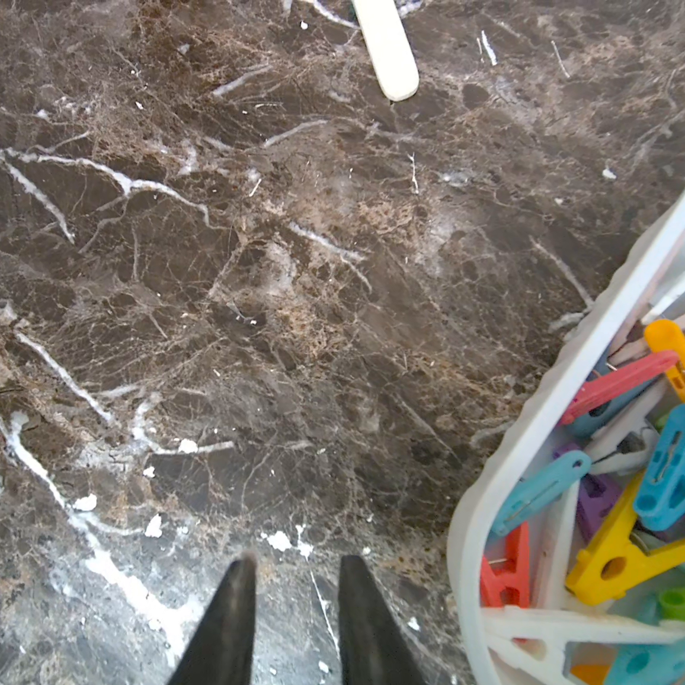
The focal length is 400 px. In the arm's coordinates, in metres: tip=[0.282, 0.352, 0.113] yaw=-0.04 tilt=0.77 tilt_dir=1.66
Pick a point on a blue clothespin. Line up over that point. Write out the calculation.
Blue clothespin: at (682, 475)
Going straight down, the gripper lands at: (321, 534)
Gap right in the image ≈ 0.141 m
Gap up in the image ≈ 0.026 m
Image right, in the arm's axes = (cos(yaw), sin(yaw)) = (cos(-0.04), sin(-0.04)) = (0.999, -0.040)
Image up, in the arm's axes = (-sin(yaw), cos(yaw)) = (0.040, 0.999)
Move = gap right * image right + gap up * image up = 0.141 * (0.999, -0.040) + 0.026 * (0.040, 0.999) = (0.142, 0.020) m
New position = tip + move = (0.282, 0.352) + (0.142, 0.020) = (0.424, 0.372) m
Length of the move = sqrt(0.142^2 + 0.020^2) = 0.143 m
Already lined up (within 0.02 m)? 0.143 >= 0.02, so no
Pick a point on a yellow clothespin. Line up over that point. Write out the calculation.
Yellow clothespin: at (666, 336)
Going straight down, the gripper lands at: (321, 534)
Gap right in the image ≈ 0.151 m
Gap up in the image ≈ 0.079 m
Image right, in the arm's axes = (cos(yaw), sin(yaw)) = (cos(-0.04), sin(-0.04)) = (0.999, -0.040)
Image up, in the arm's axes = (-sin(yaw), cos(yaw)) = (0.040, 0.999)
Move = gap right * image right + gap up * image up = 0.151 * (0.999, -0.040) + 0.079 * (0.040, 0.999) = (0.154, 0.073) m
New position = tip + move = (0.282, 0.352) + (0.154, 0.073) = (0.436, 0.425) m
Length of the move = sqrt(0.154^2 + 0.073^2) = 0.170 m
Already lined up (within 0.02 m)? 0.170 >= 0.02, so no
